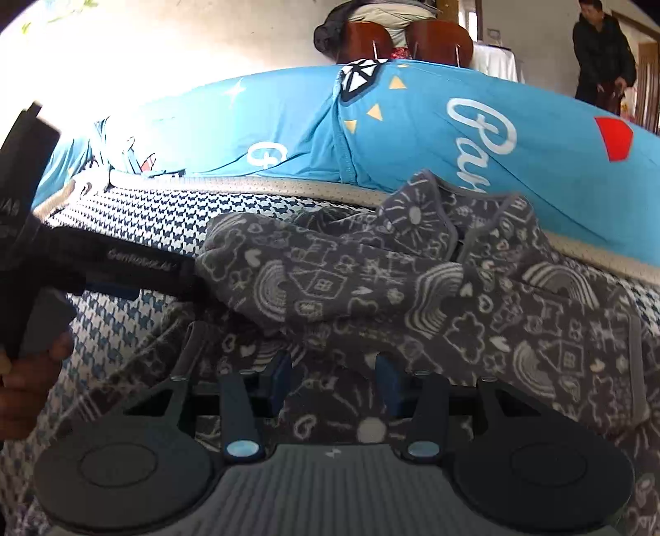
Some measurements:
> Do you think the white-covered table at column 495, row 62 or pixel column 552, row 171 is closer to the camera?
Pixel column 552, row 171
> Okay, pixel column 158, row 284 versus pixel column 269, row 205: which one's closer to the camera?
Pixel column 158, row 284
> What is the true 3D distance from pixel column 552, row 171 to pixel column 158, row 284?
0.368 meters
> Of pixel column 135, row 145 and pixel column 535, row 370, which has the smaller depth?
Pixel column 535, row 370
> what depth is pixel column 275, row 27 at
1.099 meters
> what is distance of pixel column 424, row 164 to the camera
0.317 meters
